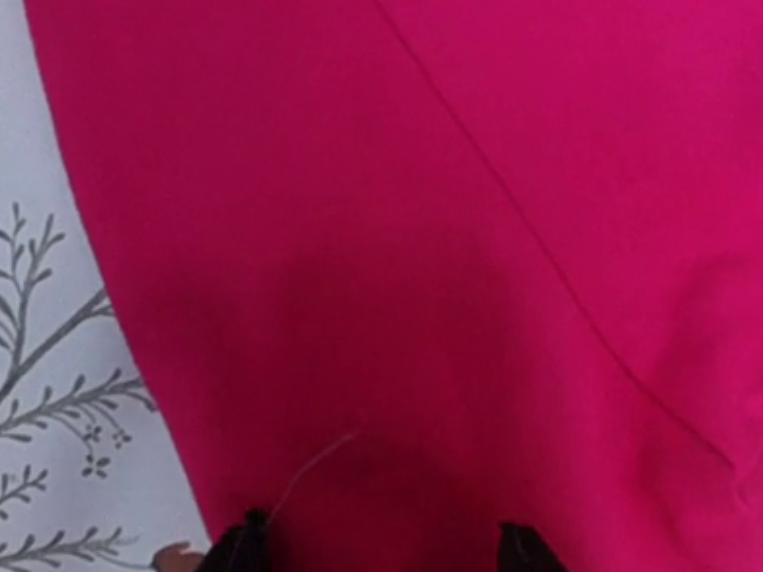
In order to align with the long pink cloth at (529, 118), should the arm translate left or right?
Answer: right
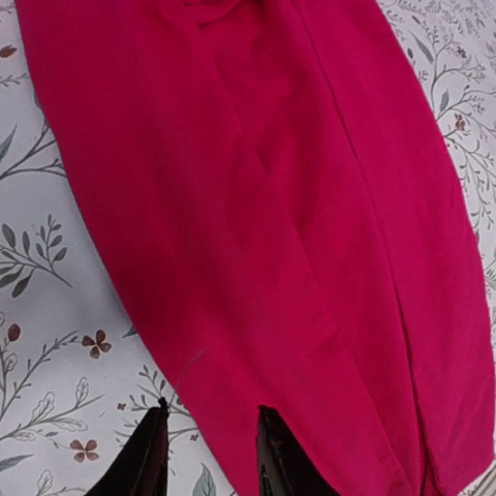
In order to align with the red garment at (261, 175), should the arm translate left or right?
Answer: right
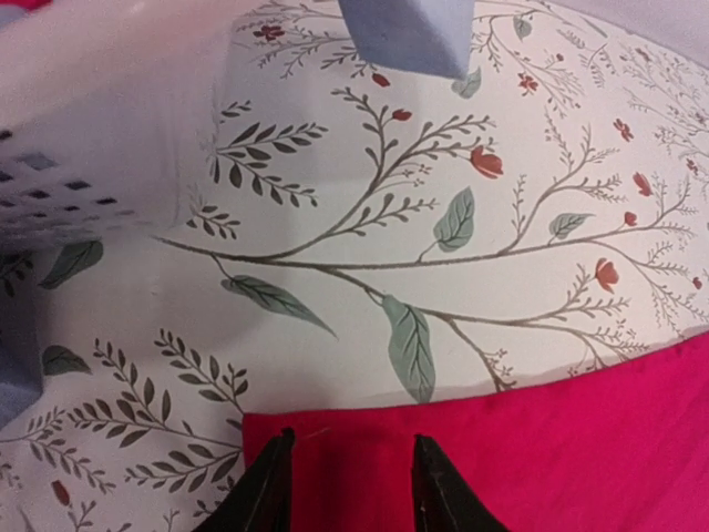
In order to align with the red cloth at (602, 451), should the arm translate left or right?
Answer: right
